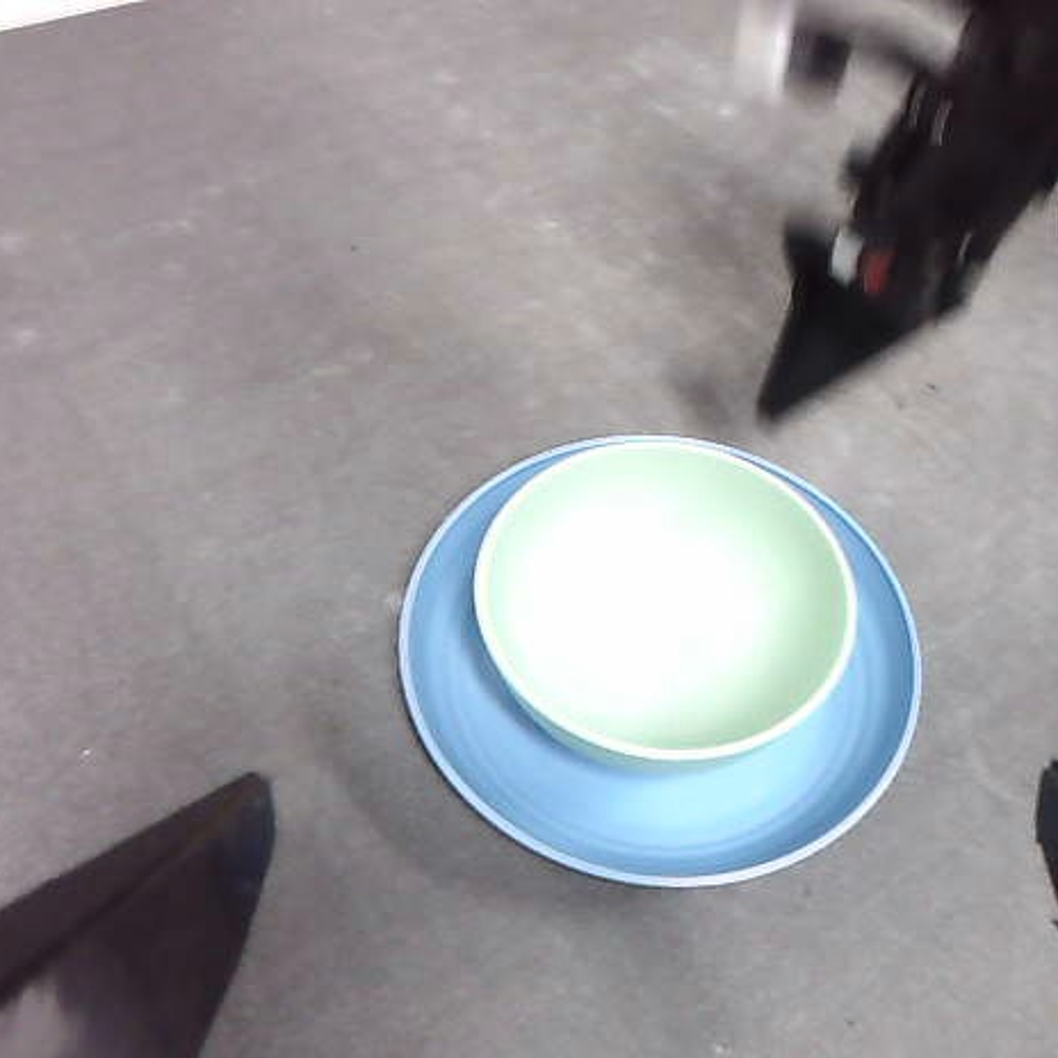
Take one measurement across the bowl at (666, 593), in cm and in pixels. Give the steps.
Physical span ≈ 14.3 cm
Edges: (475, 601), (856, 601)
Span in the image = 856 - 475 = 381 px
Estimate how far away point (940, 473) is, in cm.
49.9
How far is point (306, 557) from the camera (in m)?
0.435
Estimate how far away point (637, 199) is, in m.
0.607
